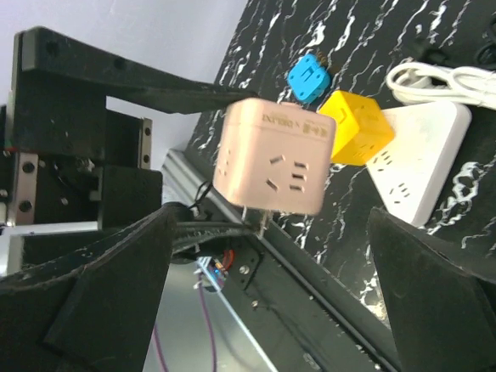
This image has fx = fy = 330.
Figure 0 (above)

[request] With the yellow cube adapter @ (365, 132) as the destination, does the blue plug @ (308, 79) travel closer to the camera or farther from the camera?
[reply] Closer
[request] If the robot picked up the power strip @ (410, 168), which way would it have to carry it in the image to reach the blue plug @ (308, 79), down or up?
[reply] Up
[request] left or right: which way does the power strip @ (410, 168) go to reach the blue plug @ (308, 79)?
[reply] Left
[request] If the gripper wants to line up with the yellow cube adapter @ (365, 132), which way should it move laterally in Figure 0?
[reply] Right
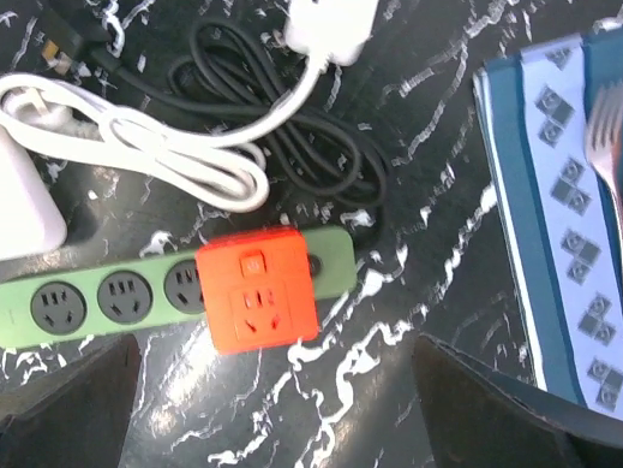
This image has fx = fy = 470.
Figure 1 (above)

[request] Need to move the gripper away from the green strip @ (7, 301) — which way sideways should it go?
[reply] Right
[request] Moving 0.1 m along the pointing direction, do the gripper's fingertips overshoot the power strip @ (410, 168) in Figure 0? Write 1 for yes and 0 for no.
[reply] 0
